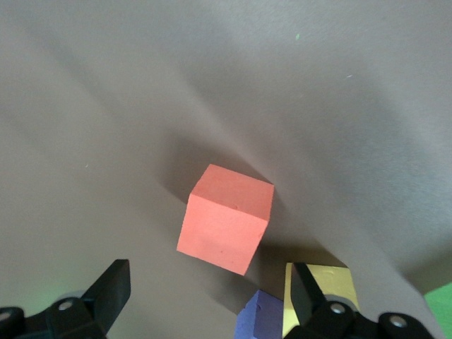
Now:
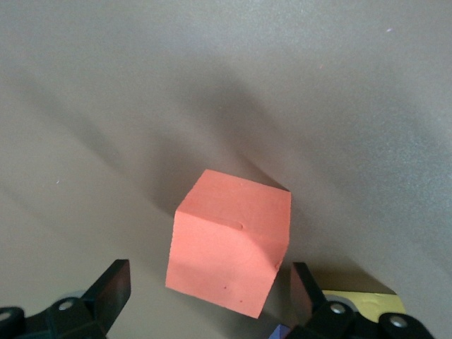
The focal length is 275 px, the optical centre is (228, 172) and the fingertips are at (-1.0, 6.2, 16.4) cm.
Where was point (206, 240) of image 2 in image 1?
[210, 216]
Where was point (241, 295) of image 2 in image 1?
[232, 258]
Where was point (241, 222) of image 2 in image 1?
[236, 204]
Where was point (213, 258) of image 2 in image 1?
[214, 230]
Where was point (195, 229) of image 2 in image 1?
[203, 207]
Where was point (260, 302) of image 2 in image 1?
[246, 263]
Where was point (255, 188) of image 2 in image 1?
[247, 181]
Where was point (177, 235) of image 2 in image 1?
[189, 211]
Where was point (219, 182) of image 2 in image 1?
[220, 174]
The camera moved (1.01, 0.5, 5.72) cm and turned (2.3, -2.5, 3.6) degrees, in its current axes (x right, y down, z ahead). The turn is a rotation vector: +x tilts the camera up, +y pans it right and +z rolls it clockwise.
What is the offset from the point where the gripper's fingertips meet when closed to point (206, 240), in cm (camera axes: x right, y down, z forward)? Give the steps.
Match in image 1: (210, 216)
Lens distortion: small
Corrected for the turn = (210, 216) rotated by (-2.3, 2.5, -3.6) degrees = (225, 228)
Disparity in x = 225 - 206 = 19 px
Pixels from centre = 225 - 228 = -3 px
Depth = (focal length × move right - pixels from centre × move ahead) / disparity = (275 × 1.01 - (-3) × 5.72) / 19 = (277.75 - (-17.16)) / 19 = 294.91 / 19 = 15.5 cm
Right of the camera = (x - centre x) × depth / focal length = (206 - 228) × 15.5 / 275 = -1.2 cm
Down from the camera = (y - centre y) × depth / focal length = (240 - 172) × 15.5 / 275 = 3.8 cm
Offset = (right, down, depth) - fingertips = (-1.2, 3.8, 15.5) - (-1.0, 6.2, 16.4) = (-0.2, -2.4, -0.9) cm
Between the fingers? no
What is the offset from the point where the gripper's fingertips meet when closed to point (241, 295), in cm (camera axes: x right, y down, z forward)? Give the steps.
Match in image 1: (232, 258)
Lens distortion: small
Corrected for the turn = (232, 258) rotated by (-2.3, 2.5, -3.6) degrees = (250, 270)
Disparity in y = 270 - 295 = -25 px
Pixels from centre = 270 - 172 = 98 px
Depth = (focal length × move down - pixels from centre × move ahead) / disparity = (275 × 0.5 - 98 × 5.72) / (-25) = (137.5 - 560.56) / (-25) = -423.06 / (-25) = 16.9 cm
Right of the camera = (x - centre x) × depth / focal length = (241 - 228) × 16.9 / 275 = 0.8 cm
Down from the camera = (y - centre y) × depth / focal length = (295 - 172) × 16.9 / 275 = 7.6 cm
Offset = (right, down, depth) - fingertips = (0.8, 7.6, 16.9) - (-1.0, 6.2, 16.4) = (1.8, 1.4, 0.5) cm
Between the fingers? maybe
